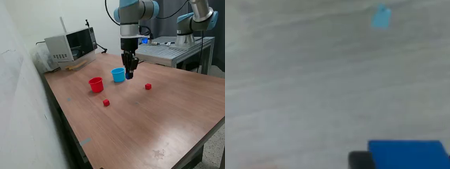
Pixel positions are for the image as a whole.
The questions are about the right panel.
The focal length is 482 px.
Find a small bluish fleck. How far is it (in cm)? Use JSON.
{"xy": [380, 16], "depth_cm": 30.9}
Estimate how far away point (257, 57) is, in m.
0.317
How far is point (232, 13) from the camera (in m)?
0.307
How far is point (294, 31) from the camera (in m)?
0.312
